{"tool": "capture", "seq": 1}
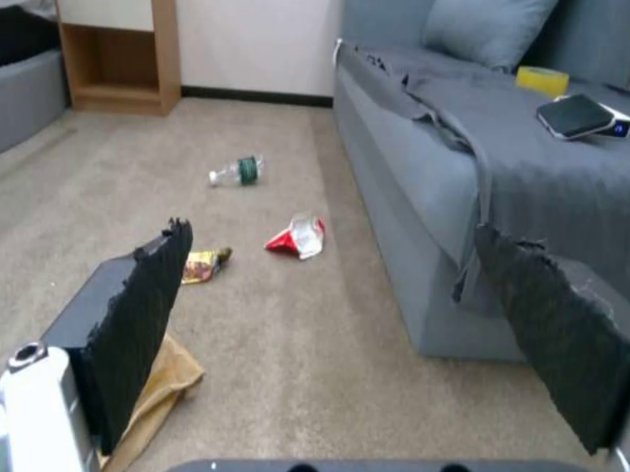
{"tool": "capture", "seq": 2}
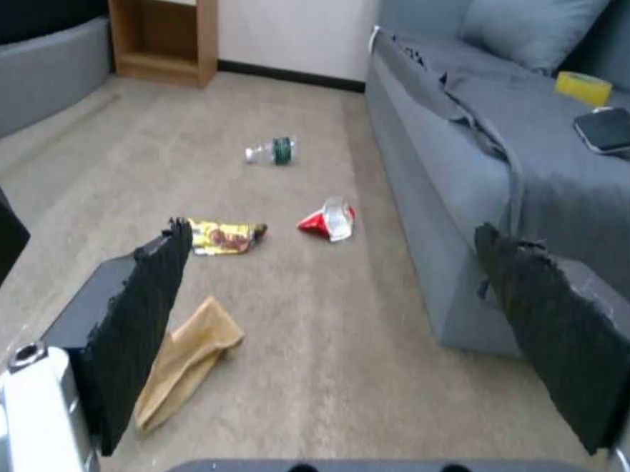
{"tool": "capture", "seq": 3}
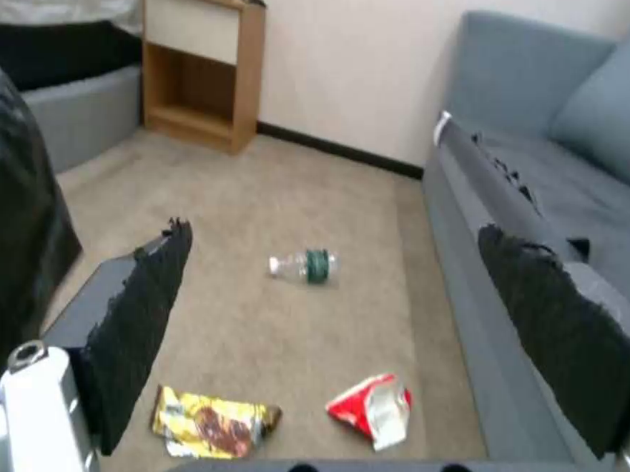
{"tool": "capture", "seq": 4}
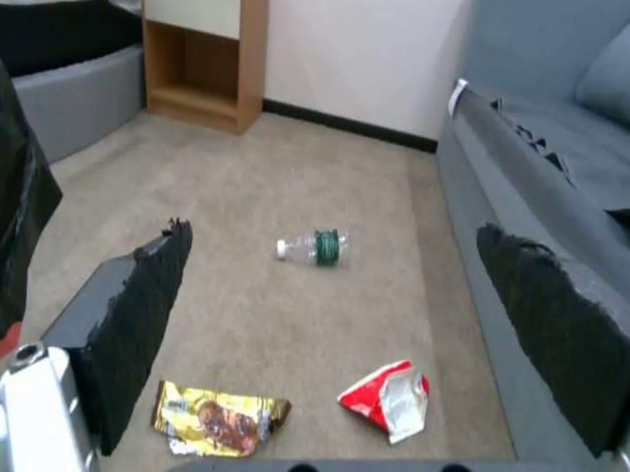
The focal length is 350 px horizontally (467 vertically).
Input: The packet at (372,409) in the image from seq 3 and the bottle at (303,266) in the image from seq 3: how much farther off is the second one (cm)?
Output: 29.0
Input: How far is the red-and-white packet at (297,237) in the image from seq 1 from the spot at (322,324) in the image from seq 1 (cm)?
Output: 21.6
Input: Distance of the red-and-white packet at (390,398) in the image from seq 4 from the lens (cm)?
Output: 56.2
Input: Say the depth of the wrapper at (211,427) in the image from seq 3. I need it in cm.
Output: 54.2
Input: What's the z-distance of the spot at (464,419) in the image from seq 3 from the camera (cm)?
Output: 67.3
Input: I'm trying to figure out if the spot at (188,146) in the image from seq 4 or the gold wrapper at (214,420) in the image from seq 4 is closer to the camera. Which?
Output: gold wrapper at (214,420) in the image from seq 4
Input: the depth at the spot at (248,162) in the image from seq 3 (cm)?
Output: 141.7
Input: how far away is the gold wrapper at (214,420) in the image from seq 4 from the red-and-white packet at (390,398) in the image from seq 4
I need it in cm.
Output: 27.5
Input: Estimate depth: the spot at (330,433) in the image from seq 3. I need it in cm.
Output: 59.1
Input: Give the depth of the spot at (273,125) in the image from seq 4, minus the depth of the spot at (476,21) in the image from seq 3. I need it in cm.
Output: 22.4
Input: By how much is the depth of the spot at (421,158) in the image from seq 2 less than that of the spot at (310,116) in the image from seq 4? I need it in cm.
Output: 82.6
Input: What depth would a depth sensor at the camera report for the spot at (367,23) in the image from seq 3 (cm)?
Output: 149.3
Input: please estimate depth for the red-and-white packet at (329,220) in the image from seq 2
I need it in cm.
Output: 89.4
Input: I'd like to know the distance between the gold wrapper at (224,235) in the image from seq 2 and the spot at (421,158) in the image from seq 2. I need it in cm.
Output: 47.8
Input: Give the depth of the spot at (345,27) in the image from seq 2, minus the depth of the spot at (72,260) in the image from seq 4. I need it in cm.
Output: 110.0
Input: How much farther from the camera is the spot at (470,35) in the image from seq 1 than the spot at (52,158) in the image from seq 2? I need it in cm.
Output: 23.7
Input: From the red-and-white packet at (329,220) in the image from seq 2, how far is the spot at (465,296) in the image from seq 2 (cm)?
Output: 37.3
